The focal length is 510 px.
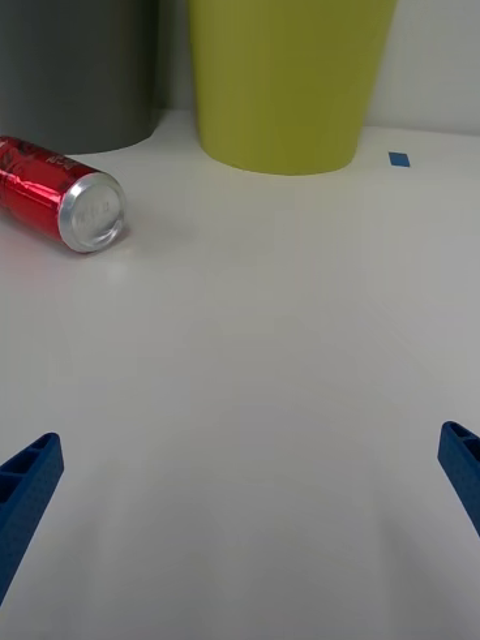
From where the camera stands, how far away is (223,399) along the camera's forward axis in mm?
239

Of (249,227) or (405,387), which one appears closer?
(405,387)

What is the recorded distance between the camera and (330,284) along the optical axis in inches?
12.52

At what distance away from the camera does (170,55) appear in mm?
552

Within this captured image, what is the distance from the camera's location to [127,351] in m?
0.262

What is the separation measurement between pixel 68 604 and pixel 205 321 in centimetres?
15.1

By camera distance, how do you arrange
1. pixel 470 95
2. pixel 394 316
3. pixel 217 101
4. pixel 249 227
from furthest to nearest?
pixel 470 95 → pixel 217 101 → pixel 249 227 → pixel 394 316

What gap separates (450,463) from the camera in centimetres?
14.7

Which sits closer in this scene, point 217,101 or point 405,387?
point 405,387

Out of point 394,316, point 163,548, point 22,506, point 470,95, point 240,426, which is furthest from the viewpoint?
point 470,95

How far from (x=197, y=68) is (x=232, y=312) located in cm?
26.4

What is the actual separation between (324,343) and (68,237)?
0.545 ft

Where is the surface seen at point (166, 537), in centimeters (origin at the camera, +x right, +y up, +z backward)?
(-2.6, -7.8, -18.6)

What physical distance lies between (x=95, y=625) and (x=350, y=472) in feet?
0.350

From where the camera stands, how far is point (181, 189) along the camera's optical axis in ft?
1.370

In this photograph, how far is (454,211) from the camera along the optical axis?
41.1cm

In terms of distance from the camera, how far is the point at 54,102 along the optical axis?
433 mm

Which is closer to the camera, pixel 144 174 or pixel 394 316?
pixel 394 316

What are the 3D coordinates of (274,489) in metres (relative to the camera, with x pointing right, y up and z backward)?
(0.014, -0.066, -0.204)

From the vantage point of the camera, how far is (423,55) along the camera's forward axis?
1.725 feet

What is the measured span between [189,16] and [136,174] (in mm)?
140

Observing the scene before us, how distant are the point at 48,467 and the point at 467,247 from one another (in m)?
0.324

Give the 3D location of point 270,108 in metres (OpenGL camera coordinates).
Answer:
(0.025, 0.174, -0.411)
